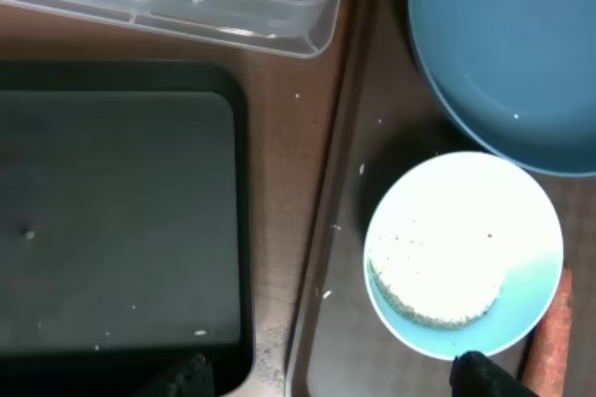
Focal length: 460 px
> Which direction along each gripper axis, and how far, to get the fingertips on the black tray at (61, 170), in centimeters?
left by 15.9cm, down by 2.5cm, forward by 18.6cm
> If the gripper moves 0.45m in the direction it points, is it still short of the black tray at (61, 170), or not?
nope
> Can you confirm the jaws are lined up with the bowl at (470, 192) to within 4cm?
nope
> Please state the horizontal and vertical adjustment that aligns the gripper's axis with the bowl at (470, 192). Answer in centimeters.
right by 9.0cm, down by 4.5cm
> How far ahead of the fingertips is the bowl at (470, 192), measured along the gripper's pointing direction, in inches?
7.8in
